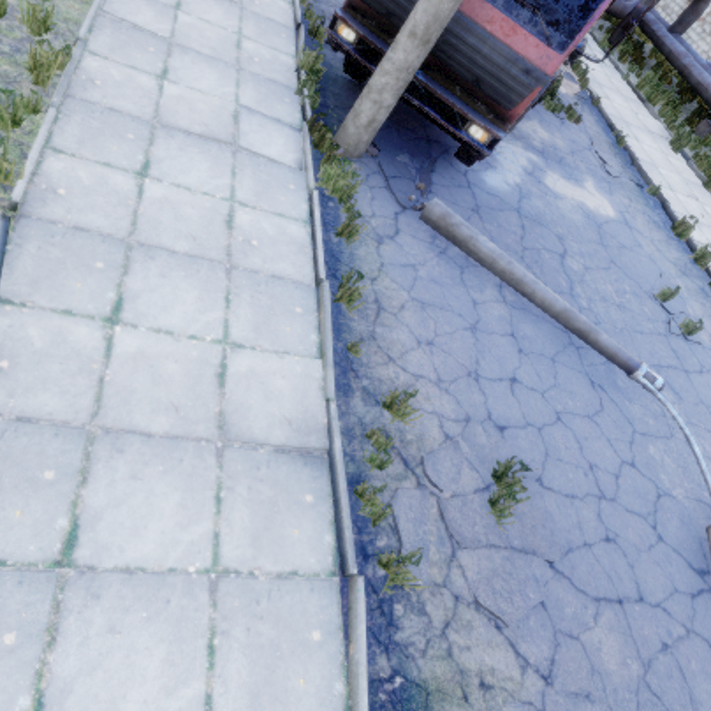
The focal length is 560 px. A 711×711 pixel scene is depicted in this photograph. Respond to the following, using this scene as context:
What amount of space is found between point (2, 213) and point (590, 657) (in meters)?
6.50

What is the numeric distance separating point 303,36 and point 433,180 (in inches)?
137

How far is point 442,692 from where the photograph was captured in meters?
4.56

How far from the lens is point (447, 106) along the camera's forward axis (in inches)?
293

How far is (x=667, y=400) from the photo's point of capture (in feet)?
27.4

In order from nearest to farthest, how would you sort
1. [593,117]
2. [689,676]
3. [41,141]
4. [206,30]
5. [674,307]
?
[41,141]
[689,676]
[206,30]
[674,307]
[593,117]

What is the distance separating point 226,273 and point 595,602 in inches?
189

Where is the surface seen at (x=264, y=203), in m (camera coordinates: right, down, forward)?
(-1.10, -1.85, 6.58)

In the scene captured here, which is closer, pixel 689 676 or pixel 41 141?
pixel 41 141

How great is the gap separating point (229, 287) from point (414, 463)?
99.1 inches

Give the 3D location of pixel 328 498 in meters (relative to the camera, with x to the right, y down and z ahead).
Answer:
(-0.25, 1.19, 4.93)

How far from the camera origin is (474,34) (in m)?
6.79

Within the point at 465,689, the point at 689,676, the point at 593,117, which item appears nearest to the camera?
the point at 465,689

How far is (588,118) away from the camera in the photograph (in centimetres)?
1411

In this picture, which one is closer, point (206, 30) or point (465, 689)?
point (465, 689)

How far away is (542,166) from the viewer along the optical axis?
11052mm

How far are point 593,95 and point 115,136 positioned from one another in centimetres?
1374

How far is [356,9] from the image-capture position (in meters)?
7.34

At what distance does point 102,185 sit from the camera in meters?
5.55

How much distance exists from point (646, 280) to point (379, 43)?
20.9 feet

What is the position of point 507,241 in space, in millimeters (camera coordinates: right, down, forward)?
(2349, -1803, 8752)

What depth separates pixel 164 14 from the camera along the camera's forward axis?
7753 millimetres

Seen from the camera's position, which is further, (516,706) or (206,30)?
(206,30)
